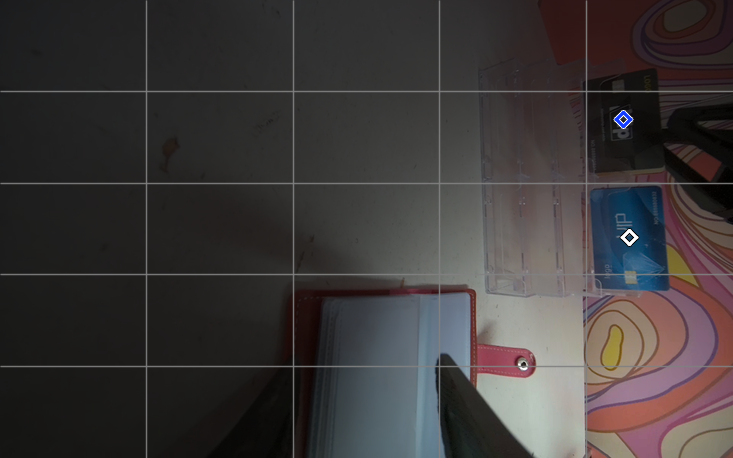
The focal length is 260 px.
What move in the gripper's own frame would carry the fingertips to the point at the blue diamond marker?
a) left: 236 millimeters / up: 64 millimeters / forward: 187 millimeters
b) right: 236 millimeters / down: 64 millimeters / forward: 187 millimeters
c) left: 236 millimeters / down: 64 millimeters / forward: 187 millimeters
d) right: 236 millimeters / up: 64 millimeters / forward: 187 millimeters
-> d
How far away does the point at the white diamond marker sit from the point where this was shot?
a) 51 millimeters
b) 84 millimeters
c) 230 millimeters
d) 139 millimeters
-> c
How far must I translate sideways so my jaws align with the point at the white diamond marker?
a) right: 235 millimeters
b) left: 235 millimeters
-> a
